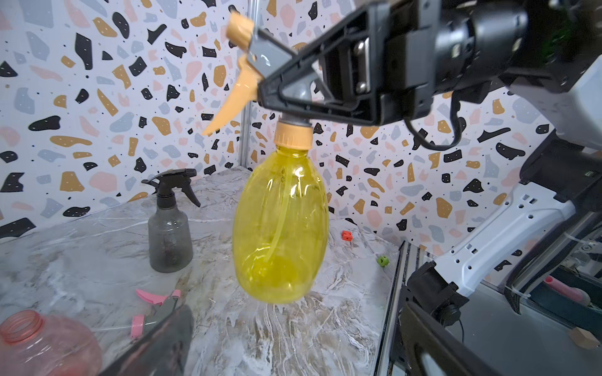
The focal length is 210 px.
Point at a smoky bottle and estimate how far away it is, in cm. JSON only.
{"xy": [170, 227], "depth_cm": 39.6}
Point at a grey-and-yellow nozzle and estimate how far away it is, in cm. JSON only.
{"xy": [261, 61], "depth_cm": 13.1}
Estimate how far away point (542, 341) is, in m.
0.497
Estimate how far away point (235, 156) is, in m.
0.917
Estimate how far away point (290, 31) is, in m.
0.678
